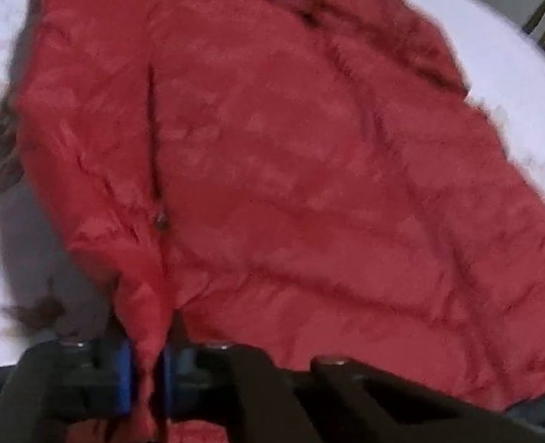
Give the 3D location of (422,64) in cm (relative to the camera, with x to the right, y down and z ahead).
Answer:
(14.7, -14.3, 47.3)

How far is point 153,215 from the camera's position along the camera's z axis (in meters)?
0.19

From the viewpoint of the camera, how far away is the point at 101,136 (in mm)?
192

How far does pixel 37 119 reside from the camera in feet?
0.57

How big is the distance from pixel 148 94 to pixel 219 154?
0.146 feet

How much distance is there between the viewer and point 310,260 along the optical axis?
0.20 metres

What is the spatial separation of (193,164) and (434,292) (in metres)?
0.12

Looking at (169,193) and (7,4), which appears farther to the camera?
(7,4)

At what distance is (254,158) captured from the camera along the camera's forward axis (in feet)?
0.79

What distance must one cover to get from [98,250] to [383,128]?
245mm

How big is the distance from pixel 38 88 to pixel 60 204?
0.06 metres

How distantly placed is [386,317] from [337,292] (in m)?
0.02

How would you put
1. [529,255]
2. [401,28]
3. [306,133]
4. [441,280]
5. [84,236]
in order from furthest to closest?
1. [401,28]
2. [529,255]
3. [306,133]
4. [441,280]
5. [84,236]

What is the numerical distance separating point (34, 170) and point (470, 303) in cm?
20.9

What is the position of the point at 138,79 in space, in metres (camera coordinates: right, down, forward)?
(-0.061, -0.066, 0.235)

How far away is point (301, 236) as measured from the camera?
20.6cm

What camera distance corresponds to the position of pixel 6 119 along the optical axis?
19.7 cm

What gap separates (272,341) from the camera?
169mm

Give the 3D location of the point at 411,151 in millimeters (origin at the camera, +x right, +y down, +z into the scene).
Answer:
(94, -45, 344)

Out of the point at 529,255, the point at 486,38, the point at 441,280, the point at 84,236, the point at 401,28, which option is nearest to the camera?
the point at 84,236

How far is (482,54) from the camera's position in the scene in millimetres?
760

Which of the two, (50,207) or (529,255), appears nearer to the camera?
(50,207)

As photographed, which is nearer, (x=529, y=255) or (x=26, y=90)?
(x=26, y=90)
